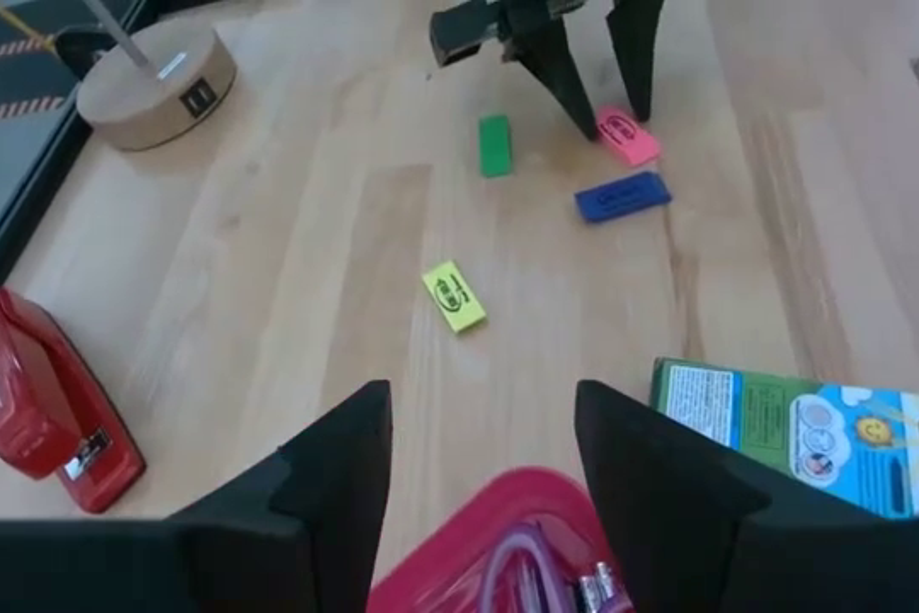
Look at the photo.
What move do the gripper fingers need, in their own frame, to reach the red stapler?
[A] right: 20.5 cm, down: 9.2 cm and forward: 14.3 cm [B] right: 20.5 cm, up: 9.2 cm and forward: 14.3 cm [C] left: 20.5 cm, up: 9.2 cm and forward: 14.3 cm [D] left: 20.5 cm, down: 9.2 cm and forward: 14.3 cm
D
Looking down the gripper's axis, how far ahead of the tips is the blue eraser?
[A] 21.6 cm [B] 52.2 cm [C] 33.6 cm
A
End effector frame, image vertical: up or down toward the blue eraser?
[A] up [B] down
A
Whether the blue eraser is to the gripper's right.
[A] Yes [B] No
A
